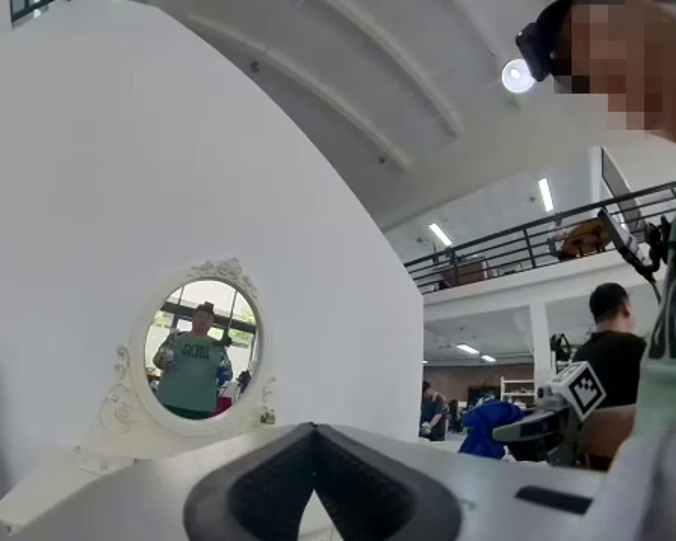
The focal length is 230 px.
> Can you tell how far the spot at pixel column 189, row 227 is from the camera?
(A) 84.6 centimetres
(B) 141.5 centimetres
A
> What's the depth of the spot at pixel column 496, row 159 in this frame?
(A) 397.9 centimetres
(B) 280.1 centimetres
A
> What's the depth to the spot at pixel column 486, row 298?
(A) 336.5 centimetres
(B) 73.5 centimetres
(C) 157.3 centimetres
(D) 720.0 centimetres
A
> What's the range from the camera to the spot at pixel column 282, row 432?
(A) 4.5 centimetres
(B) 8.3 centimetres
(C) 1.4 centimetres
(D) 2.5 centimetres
B
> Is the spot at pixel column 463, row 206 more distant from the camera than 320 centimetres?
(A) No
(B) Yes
B
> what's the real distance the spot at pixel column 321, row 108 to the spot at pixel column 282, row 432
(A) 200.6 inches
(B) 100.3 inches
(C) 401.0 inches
A
